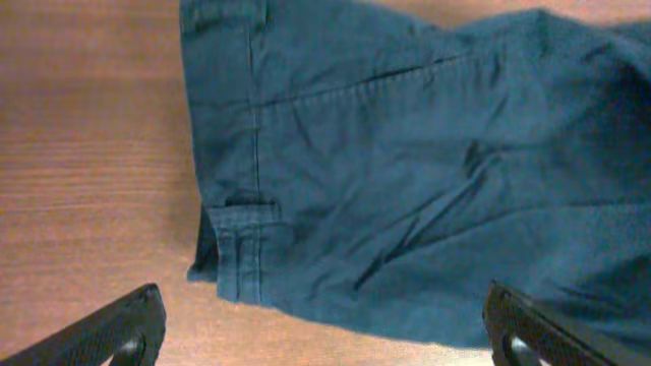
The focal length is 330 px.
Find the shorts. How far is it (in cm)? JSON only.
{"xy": [423, 154], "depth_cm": 27.8}
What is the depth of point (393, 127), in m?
0.278
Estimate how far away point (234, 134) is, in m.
0.263
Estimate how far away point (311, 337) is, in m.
0.254
